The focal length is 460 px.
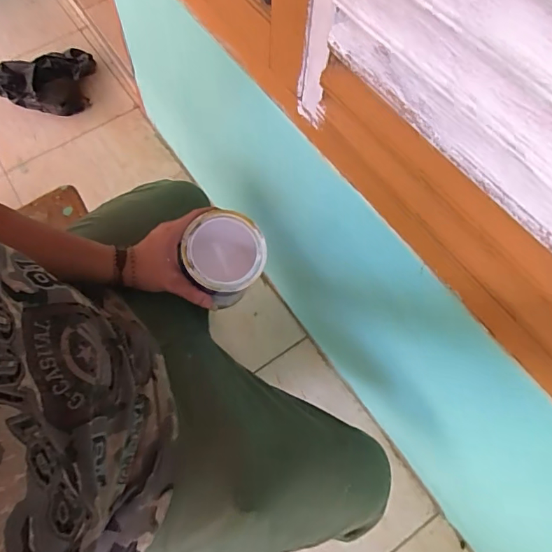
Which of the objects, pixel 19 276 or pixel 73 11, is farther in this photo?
pixel 73 11

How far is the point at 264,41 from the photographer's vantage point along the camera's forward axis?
0.511 metres

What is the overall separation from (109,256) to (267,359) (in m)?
0.528

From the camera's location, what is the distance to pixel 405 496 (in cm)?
89.0

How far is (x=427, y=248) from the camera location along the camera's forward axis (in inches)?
18.80

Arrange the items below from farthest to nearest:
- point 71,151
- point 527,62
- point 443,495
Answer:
1. point 71,151
2. point 443,495
3. point 527,62

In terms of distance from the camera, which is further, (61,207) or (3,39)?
(3,39)

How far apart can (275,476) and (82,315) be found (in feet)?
0.897

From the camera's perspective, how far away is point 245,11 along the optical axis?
50.7 cm

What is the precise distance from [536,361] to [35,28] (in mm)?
1707

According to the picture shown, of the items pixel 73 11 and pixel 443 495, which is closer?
pixel 443 495

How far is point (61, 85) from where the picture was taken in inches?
49.26

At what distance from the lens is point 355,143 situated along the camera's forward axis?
47.5 cm

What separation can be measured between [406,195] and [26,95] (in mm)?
1181

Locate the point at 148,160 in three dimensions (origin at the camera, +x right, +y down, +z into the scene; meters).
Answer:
(-0.339, -0.307, 1.179)

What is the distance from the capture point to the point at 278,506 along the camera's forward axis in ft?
1.638

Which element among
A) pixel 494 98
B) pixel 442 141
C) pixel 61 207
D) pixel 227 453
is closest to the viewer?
pixel 494 98

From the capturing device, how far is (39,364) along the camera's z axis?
343mm

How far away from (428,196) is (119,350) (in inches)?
12.71

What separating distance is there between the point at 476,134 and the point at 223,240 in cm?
38.2

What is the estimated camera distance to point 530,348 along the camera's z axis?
42.9 centimetres

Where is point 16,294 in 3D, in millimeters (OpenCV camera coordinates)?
(-203, 14, 346)

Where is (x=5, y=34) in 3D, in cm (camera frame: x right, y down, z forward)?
(-90.9, -80.9, 142.6)
